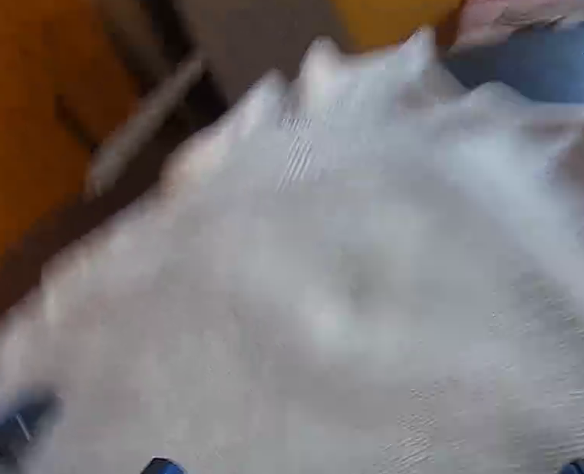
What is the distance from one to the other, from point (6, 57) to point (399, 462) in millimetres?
1543

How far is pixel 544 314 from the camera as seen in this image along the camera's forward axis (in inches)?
5.64

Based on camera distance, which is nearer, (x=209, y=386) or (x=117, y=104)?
(x=209, y=386)

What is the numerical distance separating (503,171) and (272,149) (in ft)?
0.571

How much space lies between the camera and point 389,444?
141 mm

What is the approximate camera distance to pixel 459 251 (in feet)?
0.595

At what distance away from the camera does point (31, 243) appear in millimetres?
729

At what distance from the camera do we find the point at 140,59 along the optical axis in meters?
1.540

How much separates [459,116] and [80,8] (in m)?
1.586

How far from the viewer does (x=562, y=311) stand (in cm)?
14.0

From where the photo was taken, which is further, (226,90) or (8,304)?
(226,90)

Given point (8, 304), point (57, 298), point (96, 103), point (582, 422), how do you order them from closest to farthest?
point (582, 422) < point (57, 298) < point (8, 304) < point (96, 103)

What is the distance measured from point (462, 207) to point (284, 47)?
35.05 inches

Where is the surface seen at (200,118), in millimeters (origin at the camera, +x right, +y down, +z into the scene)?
(-250, -323, 1241)

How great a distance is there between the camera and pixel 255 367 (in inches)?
7.75

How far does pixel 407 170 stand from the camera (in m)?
0.236

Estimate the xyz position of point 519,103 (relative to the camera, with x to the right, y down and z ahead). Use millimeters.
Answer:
(127, -82, 245)

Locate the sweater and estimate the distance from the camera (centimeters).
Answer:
(412, 324), 16.9 centimeters
